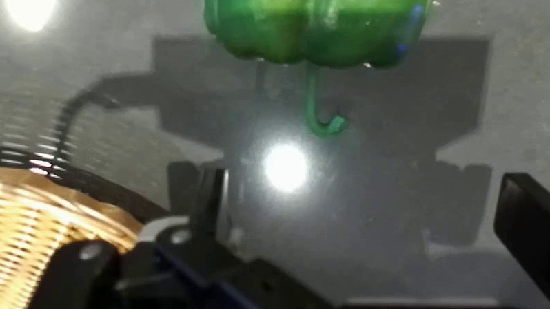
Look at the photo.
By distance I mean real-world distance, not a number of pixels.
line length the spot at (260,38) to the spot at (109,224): 10.1 cm.
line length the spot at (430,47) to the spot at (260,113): 8.7 cm.
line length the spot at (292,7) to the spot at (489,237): 19.4 cm.
